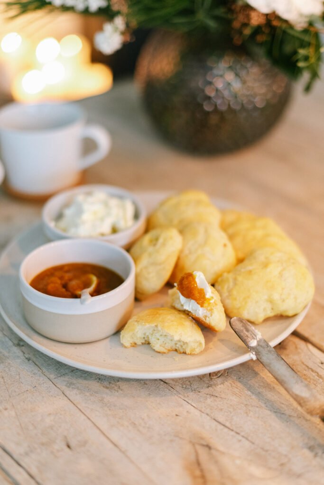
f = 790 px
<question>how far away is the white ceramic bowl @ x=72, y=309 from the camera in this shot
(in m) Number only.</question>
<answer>0.598</answer>
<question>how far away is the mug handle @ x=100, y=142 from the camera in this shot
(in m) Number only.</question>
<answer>0.820</answer>
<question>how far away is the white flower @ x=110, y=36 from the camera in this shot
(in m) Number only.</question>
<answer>0.740</answer>
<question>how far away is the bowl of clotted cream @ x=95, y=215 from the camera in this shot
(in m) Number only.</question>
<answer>0.699</answer>
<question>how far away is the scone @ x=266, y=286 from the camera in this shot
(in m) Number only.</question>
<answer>0.626</answer>
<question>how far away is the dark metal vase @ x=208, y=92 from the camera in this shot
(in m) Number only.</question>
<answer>0.839</answer>
